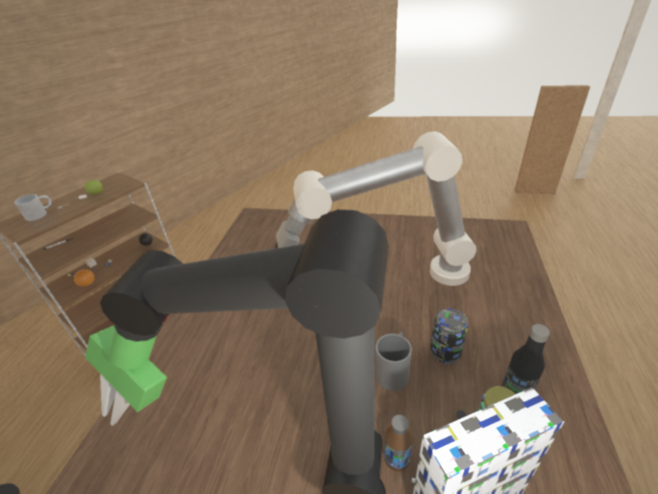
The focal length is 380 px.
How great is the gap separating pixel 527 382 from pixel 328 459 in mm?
432

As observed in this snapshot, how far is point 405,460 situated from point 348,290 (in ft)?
1.857

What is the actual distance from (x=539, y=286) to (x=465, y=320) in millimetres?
393

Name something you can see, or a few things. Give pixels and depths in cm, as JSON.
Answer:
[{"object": "bottle", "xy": [398, 444], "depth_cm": 69.1}, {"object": "jar", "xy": [448, 335], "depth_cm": 87.5}, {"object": "mug", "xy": [389, 370], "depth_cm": 84.3}]

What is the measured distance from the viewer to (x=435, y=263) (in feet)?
3.881

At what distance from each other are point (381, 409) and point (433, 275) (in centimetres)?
46.6

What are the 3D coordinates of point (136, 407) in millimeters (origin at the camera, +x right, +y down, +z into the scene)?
(-307, 255, 610)

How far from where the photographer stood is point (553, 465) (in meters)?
0.739

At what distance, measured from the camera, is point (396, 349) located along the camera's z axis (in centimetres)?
91.2

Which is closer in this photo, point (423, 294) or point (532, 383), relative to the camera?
point (532, 383)

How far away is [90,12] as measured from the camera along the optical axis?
2.217 metres

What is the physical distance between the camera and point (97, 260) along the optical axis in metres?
1.913

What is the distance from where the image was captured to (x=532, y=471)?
590 mm

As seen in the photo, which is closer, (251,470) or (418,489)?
(418,489)

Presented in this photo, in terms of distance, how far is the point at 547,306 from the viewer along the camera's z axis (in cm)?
106.1

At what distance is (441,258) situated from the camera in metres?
1.150

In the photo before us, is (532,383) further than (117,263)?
No

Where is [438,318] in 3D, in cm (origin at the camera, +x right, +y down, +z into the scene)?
(25.7, 16.6, 89.5)
